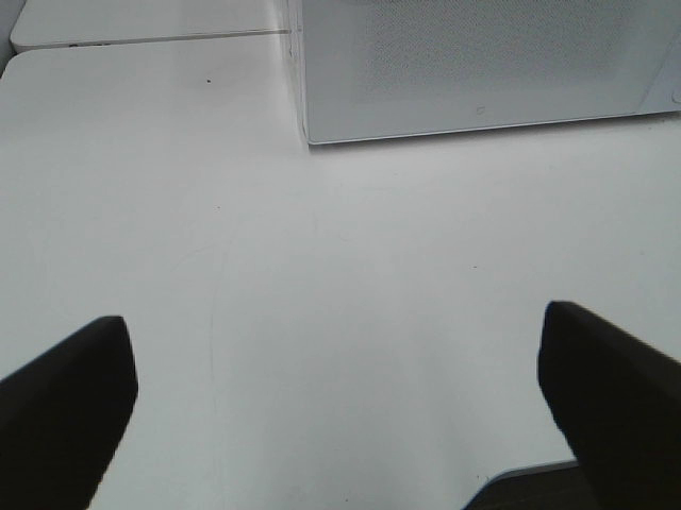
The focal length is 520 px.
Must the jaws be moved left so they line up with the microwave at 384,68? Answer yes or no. no
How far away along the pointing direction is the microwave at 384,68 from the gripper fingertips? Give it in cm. 40.4 centimeters
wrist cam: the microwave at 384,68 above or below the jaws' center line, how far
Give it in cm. 4.1 centimeters up
